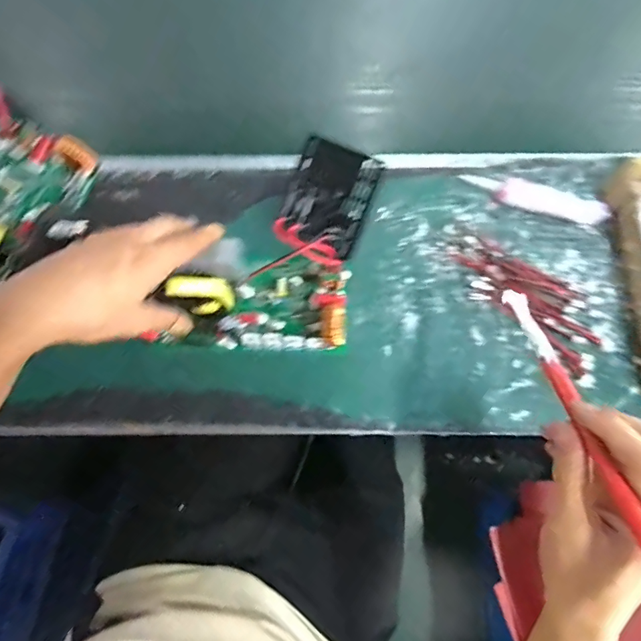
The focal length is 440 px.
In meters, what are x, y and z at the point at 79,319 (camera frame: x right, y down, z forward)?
(-0.159, -0.001, 0.291)

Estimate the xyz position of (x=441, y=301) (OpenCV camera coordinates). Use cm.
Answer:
(11.8, -1.9, 42.7)

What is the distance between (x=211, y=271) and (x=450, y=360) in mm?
235

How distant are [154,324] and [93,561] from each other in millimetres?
325

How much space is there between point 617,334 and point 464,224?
0.18 m

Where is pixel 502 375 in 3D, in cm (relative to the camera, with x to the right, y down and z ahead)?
(16.9, 5.1, 41.0)

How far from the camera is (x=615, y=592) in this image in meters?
0.24

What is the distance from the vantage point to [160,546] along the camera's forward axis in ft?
1.69

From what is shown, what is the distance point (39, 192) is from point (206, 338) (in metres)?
0.24

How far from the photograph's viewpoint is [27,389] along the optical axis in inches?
15.95

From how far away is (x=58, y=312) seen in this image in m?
0.28

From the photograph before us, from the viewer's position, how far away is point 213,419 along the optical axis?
1.343 feet

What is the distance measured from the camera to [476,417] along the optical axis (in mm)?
399

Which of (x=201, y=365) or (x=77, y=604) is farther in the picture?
(x=77, y=604)

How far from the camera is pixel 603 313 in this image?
16.53 inches

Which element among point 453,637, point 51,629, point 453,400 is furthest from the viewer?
point 453,637

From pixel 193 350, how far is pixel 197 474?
20.2 cm

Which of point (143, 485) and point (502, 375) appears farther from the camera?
point (143, 485)

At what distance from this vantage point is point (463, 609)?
97.9 centimetres

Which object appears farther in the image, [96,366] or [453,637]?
[453,637]

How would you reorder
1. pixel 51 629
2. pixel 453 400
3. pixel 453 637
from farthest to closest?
pixel 453 637, pixel 51 629, pixel 453 400

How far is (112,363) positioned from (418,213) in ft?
1.10

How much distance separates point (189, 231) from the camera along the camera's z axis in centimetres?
35.8
